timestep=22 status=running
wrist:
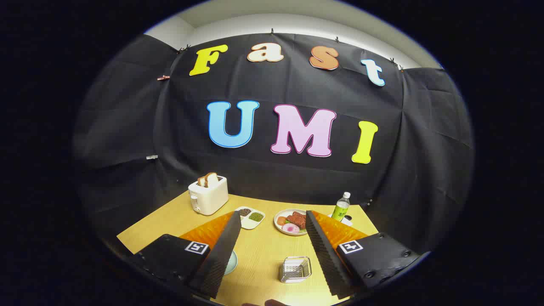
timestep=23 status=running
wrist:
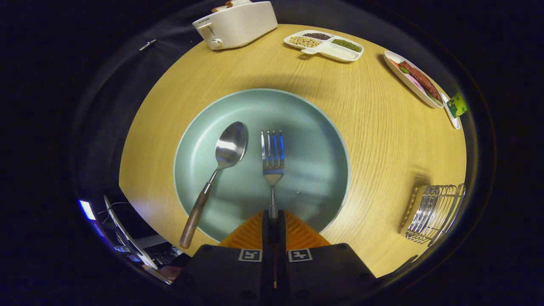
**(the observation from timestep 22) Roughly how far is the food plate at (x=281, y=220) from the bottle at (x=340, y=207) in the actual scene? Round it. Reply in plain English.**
Measured point to point, the food plate at (x=281, y=220) and the bottle at (x=340, y=207) are 0.28m apart.

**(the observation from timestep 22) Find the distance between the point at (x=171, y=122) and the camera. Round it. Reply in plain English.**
The range from the camera to the point at (x=171, y=122) is 0.80m.

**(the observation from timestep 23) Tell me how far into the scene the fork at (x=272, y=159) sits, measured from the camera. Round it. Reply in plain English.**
As far as I can tell, the fork at (x=272, y=159) is 0.15m from the camera.

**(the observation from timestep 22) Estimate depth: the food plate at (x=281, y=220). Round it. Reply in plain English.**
The food plate at (x=281, y=220) is at a depth of 0.60m.

